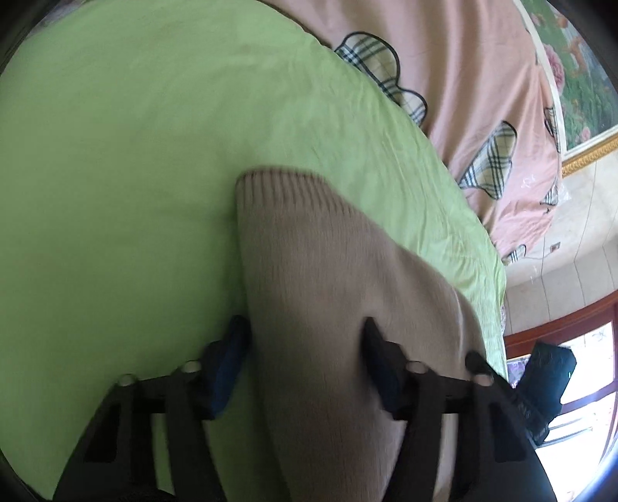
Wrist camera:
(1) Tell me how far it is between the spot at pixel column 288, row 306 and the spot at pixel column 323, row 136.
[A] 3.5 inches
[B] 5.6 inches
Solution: [B]
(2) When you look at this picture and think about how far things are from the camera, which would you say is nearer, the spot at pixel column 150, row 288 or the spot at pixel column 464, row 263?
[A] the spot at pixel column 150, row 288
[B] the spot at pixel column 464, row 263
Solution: [A]
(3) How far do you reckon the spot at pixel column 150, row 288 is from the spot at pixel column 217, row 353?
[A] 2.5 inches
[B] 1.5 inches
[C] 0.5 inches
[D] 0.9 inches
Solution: [B]
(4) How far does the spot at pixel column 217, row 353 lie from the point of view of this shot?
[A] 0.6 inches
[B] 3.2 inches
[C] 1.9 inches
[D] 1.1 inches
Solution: [B]
